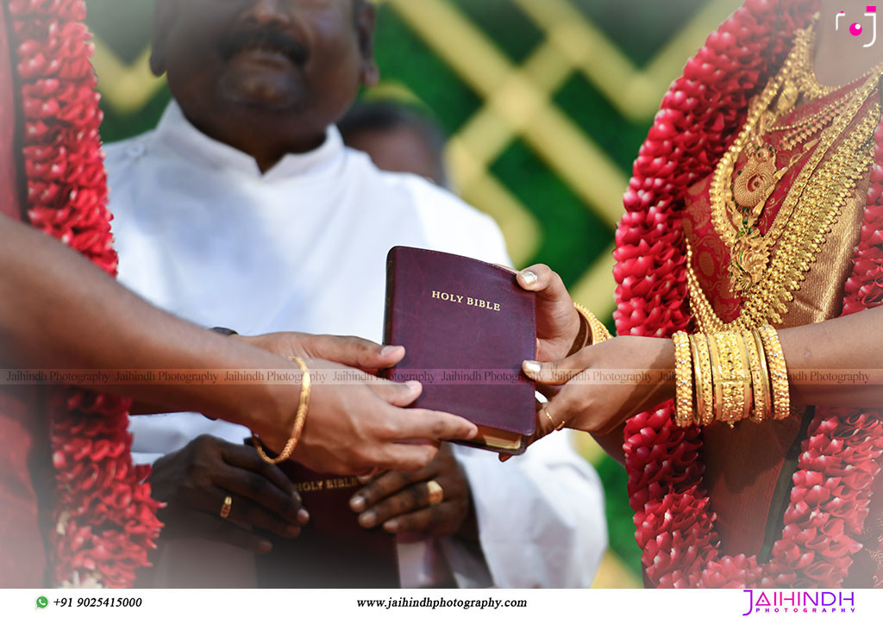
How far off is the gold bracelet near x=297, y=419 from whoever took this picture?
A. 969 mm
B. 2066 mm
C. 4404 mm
A
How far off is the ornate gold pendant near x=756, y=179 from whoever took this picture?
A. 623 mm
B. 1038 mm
B
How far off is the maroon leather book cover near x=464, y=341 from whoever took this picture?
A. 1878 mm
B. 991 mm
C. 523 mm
B
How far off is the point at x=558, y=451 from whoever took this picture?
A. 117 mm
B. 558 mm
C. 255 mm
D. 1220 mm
D
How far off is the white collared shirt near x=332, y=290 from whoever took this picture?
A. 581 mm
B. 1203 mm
B
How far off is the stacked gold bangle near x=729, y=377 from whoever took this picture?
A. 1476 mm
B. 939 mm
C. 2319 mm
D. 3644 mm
B
